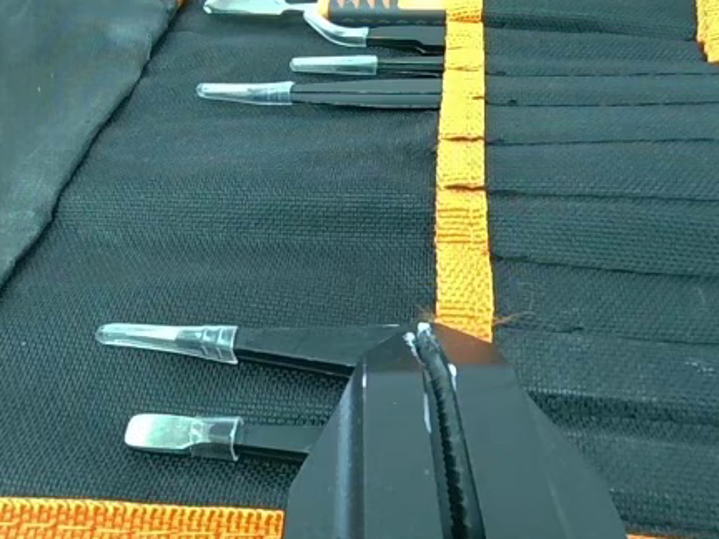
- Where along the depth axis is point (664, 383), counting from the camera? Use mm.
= 101
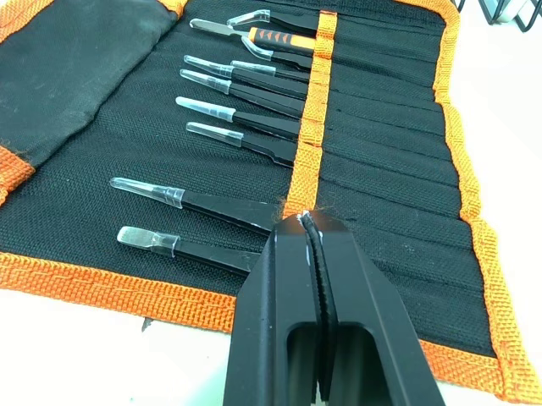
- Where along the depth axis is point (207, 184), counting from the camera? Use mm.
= 116
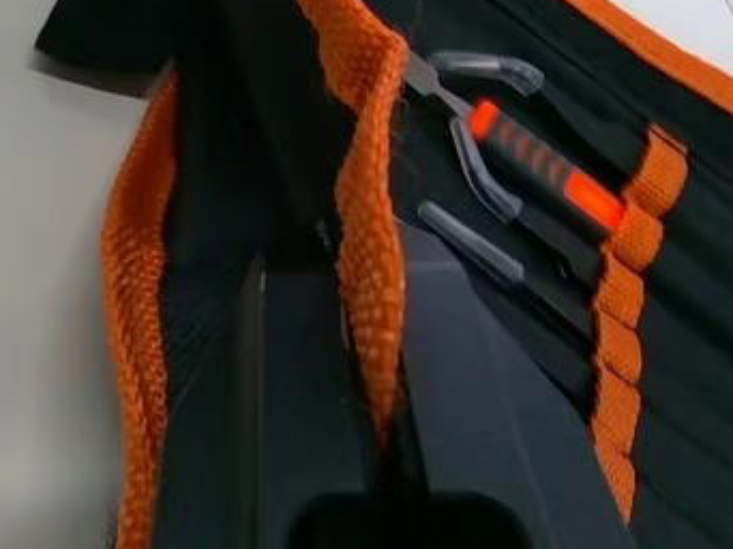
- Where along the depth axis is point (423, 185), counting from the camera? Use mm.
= 166
